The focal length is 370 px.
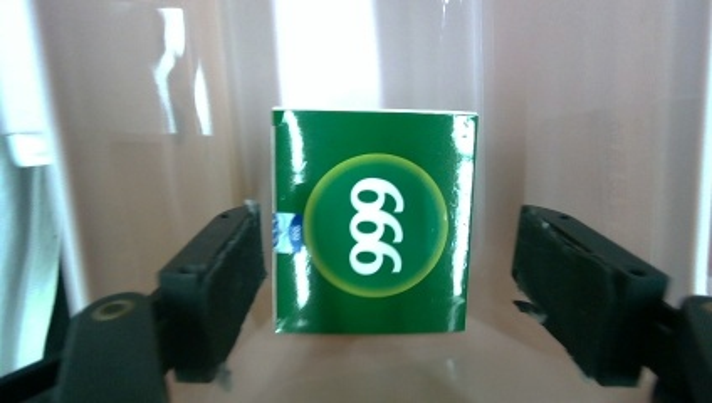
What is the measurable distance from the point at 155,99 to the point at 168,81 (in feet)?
0.041

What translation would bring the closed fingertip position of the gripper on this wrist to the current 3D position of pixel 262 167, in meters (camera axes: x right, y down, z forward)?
(-0.061, -0.028, 0.095)

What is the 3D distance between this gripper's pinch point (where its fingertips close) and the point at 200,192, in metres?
0.137

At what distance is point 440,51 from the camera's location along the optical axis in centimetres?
20.0

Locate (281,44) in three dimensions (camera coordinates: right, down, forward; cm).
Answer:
(-3.9, -8.5, 19.6)

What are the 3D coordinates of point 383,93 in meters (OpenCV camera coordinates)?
(0.016, -0.061, 0.203)

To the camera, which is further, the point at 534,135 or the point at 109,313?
the point at 534,135

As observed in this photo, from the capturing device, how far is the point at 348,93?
0.663ft

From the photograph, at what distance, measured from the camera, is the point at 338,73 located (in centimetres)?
20.0

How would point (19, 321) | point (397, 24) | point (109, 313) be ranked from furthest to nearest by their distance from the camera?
point (19, 321) → point (397, 24) → point (109, 313)

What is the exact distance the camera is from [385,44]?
19.8cm

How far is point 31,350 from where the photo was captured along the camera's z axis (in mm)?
288

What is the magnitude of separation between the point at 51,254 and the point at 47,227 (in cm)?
2.3

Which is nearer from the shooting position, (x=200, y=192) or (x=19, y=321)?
(x=200, y=192)

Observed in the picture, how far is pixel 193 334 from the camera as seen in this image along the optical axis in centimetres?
7.6

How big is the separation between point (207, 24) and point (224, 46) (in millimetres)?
14

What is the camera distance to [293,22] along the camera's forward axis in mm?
194

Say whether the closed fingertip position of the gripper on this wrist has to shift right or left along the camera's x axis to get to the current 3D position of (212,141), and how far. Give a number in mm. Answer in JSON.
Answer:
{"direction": "left", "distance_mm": 89}

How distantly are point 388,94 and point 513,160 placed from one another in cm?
8.1

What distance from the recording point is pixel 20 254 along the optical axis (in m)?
0.259

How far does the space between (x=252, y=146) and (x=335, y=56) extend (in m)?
0.068

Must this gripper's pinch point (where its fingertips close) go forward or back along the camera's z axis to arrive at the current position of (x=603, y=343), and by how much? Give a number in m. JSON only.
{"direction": "back", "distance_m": 0.034}

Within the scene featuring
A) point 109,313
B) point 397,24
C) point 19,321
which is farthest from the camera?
point 19,321

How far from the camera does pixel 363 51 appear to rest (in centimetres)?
19.8

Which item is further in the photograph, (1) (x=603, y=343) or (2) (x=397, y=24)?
(2) (x=397, y=24)

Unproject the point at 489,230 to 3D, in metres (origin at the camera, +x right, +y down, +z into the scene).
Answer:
(0.080, 0.017, 0.216)
